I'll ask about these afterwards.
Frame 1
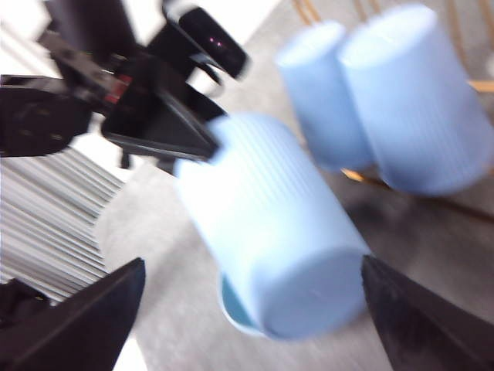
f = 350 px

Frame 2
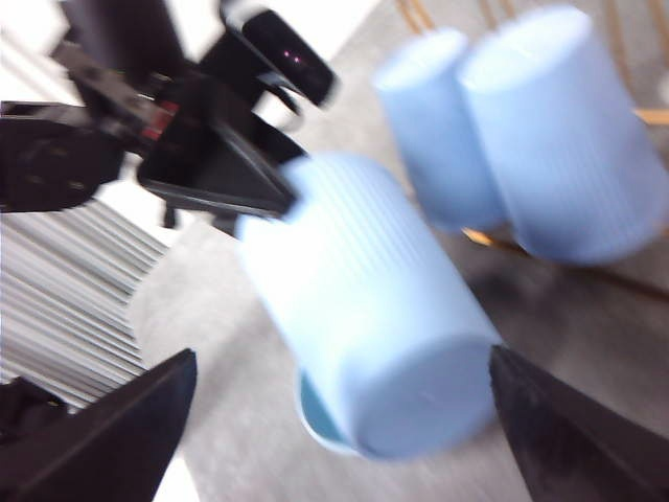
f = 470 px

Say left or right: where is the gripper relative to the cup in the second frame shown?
Left
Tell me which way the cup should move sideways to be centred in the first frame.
Left
